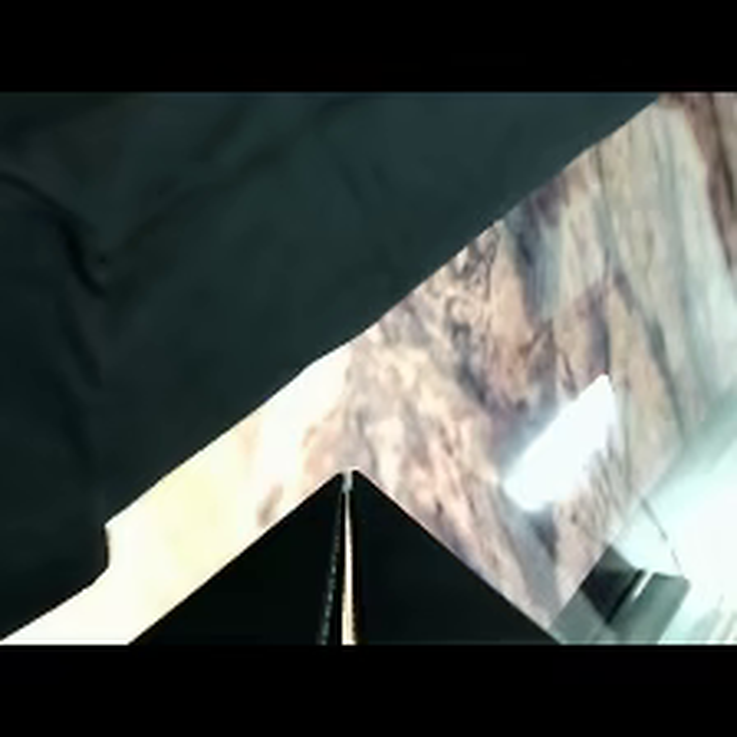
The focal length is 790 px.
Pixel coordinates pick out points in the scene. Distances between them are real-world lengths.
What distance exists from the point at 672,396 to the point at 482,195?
26.2cm

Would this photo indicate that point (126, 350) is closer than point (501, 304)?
Yes

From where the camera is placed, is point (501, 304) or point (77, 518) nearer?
point (77, 518)

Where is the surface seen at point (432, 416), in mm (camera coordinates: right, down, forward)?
(42, 17, 371)

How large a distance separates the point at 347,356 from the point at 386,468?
5.6 centimetres

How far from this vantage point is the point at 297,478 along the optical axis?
314 millimetres

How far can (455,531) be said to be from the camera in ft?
1.283

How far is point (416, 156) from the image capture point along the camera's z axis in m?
0.345

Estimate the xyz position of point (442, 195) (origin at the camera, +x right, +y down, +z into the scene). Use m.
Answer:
(0.045, -0.084, 0.358)

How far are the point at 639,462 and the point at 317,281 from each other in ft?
1.036

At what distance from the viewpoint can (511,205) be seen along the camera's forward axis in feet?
1.304

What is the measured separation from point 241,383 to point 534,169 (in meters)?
0.216

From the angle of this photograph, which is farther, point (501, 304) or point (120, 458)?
point (501, 304)

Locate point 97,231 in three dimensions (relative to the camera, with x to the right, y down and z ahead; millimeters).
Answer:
(-76, -46, 243)

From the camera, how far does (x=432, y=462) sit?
0.373 m

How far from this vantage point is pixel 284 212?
29.3cm

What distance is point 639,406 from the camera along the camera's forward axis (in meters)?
0.521

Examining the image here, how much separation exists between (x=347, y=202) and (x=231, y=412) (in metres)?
0.099

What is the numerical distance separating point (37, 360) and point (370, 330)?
0.484ft

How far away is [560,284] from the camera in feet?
1.464

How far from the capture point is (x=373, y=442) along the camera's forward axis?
0.344 m
